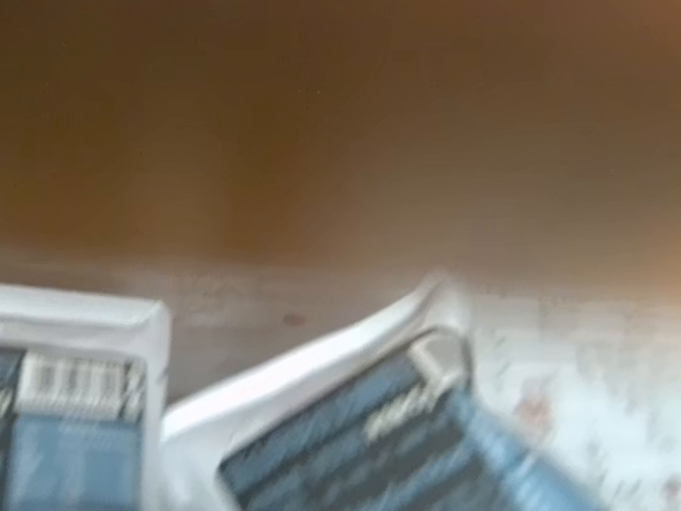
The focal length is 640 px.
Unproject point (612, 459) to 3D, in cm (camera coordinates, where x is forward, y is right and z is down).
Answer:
(21.2, 7.9, 5.9)

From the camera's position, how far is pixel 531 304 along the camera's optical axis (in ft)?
0.753

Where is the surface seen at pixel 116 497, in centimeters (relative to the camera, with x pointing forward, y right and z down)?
(11.8, -4.4, 4.5)

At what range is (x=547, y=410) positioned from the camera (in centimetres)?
21.2

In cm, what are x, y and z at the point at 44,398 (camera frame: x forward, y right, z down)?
(12.3, -6.1, 2.8)

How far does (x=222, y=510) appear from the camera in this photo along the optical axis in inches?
5.17

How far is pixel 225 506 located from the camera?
131 mm

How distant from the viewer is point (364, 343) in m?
0.157

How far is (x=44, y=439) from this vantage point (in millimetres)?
118

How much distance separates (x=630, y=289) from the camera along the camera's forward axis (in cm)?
25.0

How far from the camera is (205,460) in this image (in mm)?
136

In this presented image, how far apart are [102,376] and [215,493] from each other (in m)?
0.034

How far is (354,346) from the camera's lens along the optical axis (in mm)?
156
